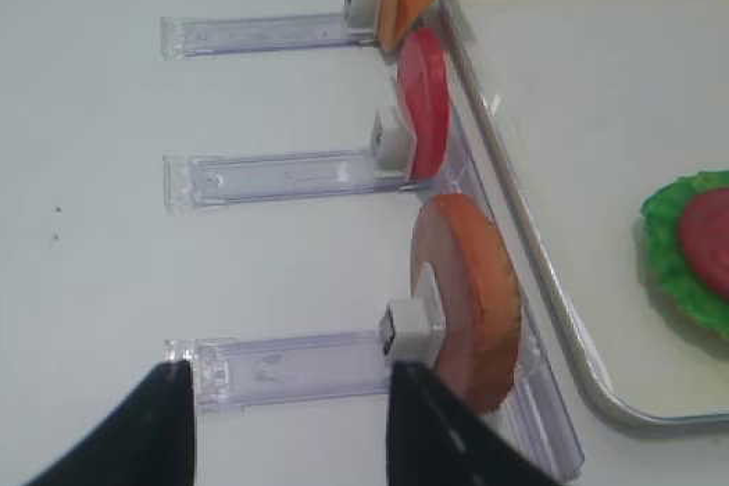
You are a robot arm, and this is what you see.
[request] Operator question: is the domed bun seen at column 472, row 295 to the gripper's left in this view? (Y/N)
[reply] N
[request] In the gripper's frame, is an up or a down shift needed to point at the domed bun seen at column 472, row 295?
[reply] Down
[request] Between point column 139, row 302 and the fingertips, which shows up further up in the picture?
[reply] Point column 139, row 302
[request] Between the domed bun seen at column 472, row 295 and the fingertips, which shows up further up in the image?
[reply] The domed bun seen at column 472, row 295
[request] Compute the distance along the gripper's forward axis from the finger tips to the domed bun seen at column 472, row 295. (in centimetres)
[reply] Approximately 12.9 centimetres
